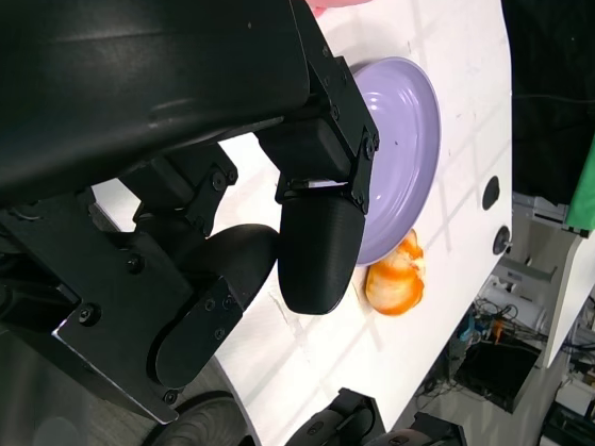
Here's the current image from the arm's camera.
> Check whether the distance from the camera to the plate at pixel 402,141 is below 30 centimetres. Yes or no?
no
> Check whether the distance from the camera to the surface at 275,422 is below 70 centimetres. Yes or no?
yes
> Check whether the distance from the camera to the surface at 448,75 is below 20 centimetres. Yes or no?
no
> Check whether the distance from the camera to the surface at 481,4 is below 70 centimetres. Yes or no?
yes
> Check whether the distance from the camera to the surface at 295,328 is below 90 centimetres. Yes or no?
yes
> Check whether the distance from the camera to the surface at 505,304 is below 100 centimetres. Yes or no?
no
